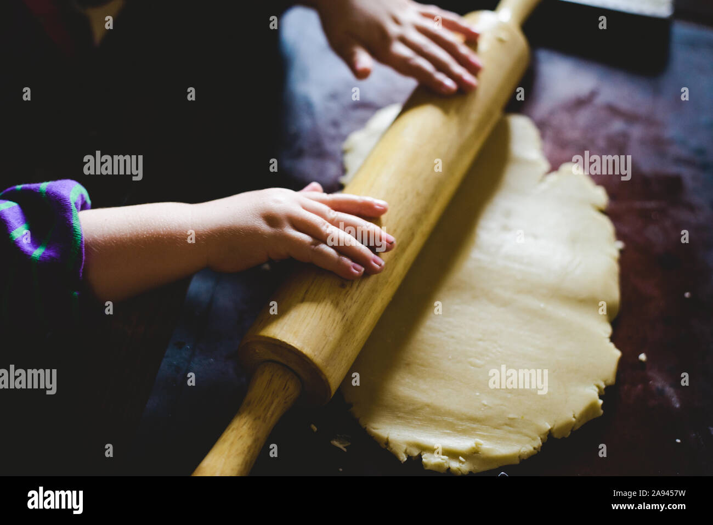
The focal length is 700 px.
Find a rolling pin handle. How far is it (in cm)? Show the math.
Position in the image: (252, 422)
Edge pixels: (215, 475), (288, 368)
Size in the image = sqrt((288 - 215)^2 + (475 - 368)^2) = 130 px
Actual size: about 7.2 cm
Depth = focal length * actual size / size in the image = 700 * 7.2 / 130 = 38.8 cm
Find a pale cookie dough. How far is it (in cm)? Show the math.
Position in the image: (496, 316)
Edge pixels: (430, 468), (564, 165)
Size in the image = sqrt((564 - 430)^2 + (468 - 165)^2) = 331 px
Actual size: about 21.8 cm
Depth = focal length * actual size / size in the image = 700 * 21.8 / 331 = 46.1 cm
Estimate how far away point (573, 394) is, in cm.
43.8
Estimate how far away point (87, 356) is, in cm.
43.8
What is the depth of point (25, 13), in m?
0.52
